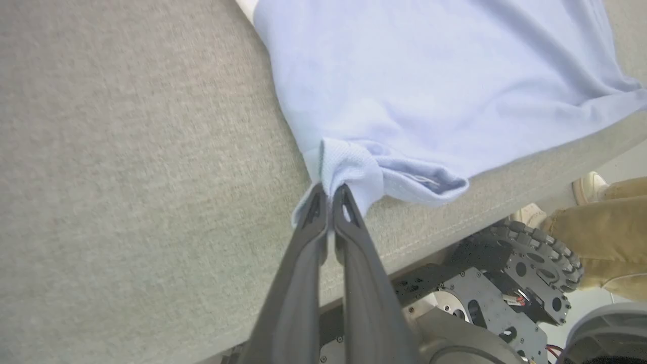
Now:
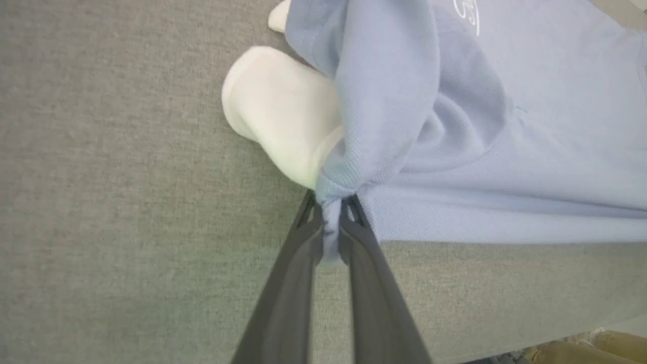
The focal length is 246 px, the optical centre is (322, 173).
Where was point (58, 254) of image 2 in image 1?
[65, 239]
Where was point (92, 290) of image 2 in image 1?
[106, 258]
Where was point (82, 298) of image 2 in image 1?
[100, 267]
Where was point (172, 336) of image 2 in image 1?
[189, 274]
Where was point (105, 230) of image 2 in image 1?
[96, 206]
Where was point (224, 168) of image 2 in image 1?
[174, 121]
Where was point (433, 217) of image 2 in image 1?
[378, 105]
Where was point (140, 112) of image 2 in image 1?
[83, 99]
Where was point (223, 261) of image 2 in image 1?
[206, 199]
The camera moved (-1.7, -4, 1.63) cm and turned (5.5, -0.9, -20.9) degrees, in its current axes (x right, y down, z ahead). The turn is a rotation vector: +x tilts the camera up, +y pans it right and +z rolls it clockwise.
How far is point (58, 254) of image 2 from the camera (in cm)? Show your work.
Match in image 1: (65, 239)
Lens distortion: too large to triangulate
Depth by eye: about 10.3 cm
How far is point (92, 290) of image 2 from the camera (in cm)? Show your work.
Match in image 1: (106, 258)
Lens distortion: too large to triangulate
Depth by eye: about 10.7 cm
